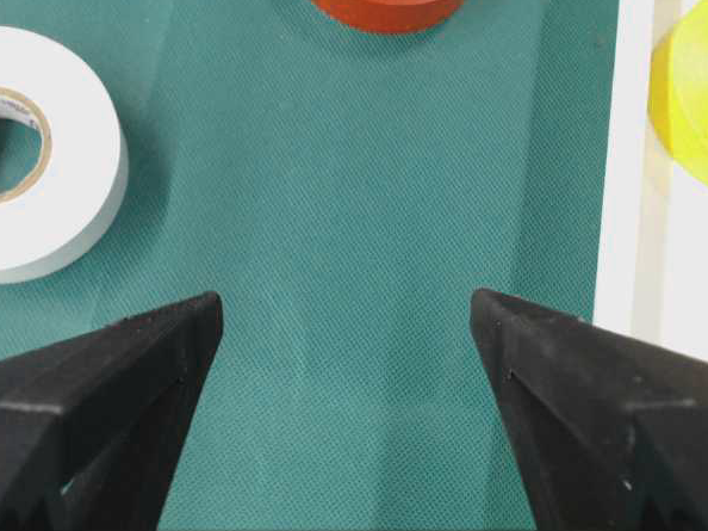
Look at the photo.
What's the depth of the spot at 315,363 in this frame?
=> The depth is 246 millimeters.
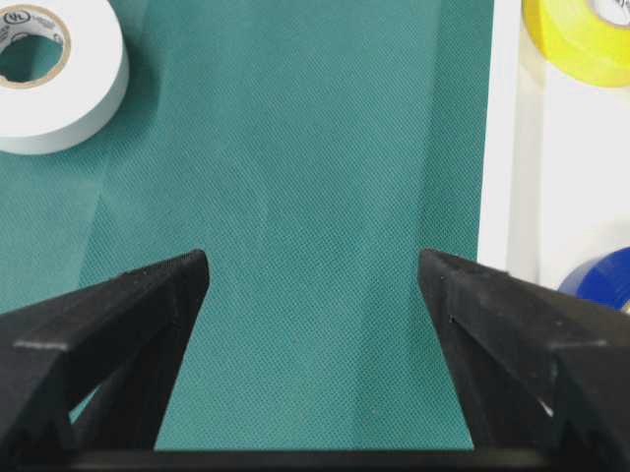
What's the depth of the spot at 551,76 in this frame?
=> The depth is 290 millimeters.
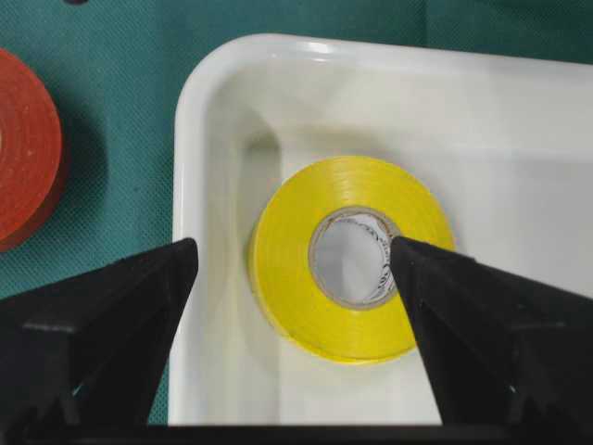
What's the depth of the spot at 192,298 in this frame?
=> The depth is 177 millimeters.
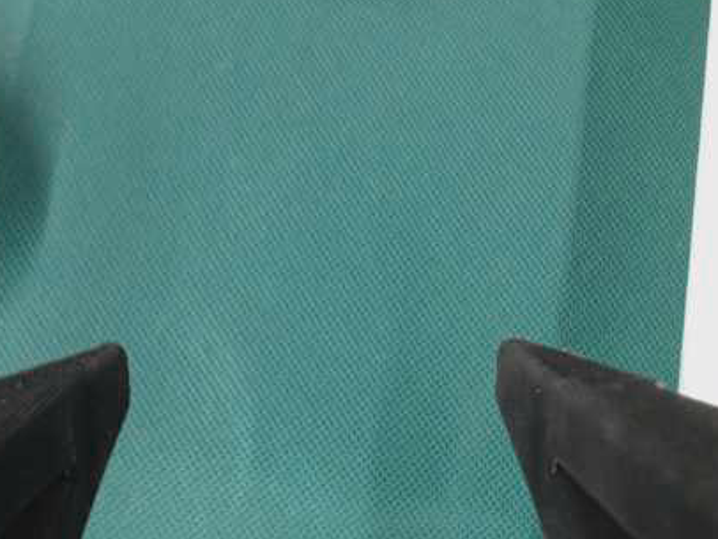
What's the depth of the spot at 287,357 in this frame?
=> The depth is 250 millimeters.
